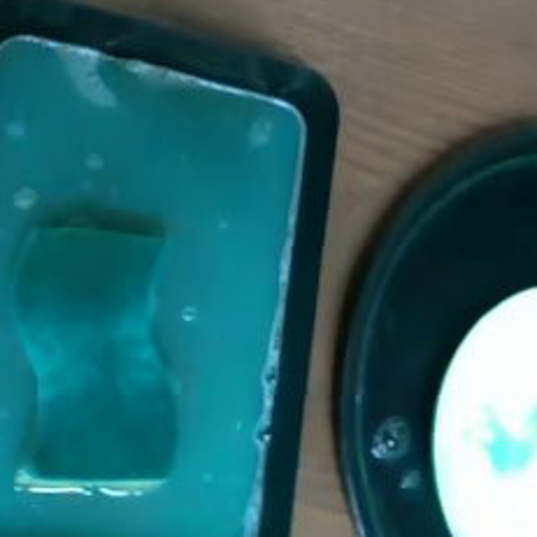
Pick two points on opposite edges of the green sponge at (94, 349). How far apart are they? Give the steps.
Physical span ≈ 12.0 cm
Edges: (93, 228), (97, 486)
Span in the image = √((97 - 93)² + (486 - 228)²) = 258 px
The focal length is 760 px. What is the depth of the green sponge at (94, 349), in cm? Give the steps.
Distance = focal length · physical span / span in the image = 760 · 12.0 / 258 = 35.3 cm
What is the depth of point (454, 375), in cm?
42.2
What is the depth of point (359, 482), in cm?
39.2
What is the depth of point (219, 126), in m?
0.419
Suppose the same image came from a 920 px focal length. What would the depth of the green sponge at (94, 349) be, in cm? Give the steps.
Distance = focal length · physical span / span in the image = 920 · 12.0 / 258 = 42.8 cm
